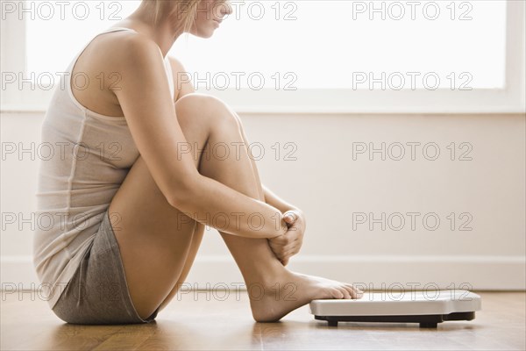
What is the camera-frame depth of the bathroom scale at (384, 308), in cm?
224.2
